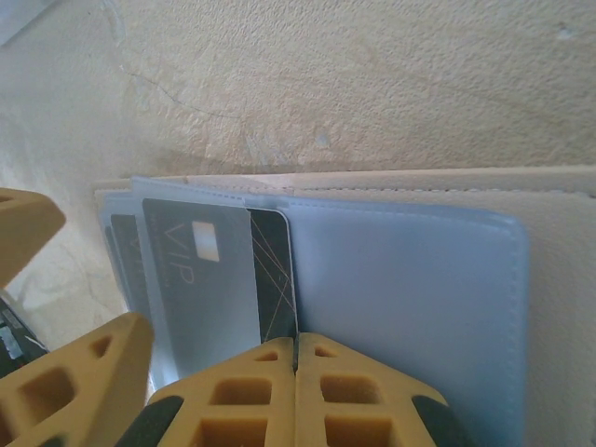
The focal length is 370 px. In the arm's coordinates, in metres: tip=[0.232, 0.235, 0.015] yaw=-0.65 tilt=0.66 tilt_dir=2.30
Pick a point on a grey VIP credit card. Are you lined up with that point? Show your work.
Grey VIP credit card: at (222, 258)
Going straight down, the gripper lands at: (314, 339)
Error right in the image ≈ -0.026 m
Error up in the image ≈ 0.021 m
Image right, in the arm's axes = (cos(yaw), sin(yaw)) = (cos(-0.65), sin(-0.65)) = (0.796, -0.605)
Image up, in the arm's axes = (-sin(yaw), cos(yaw)) = (0.605, 0.796)
Move = error right × image right + error up × image up = -0.026 × (0.796, -0.605) + 0.021 × (0.605, 0.796) = (-0.008, 0.032) m
Goal = tip + move = (0.232, 0.235) + (-0.008, 0.032) = (0.224, 0.267) m
Distance to move = √((-0.008)² + 0.032²) = 0.033 m
Lined up (within 0.02 m)? 0.033 ≥ 0.02, so no
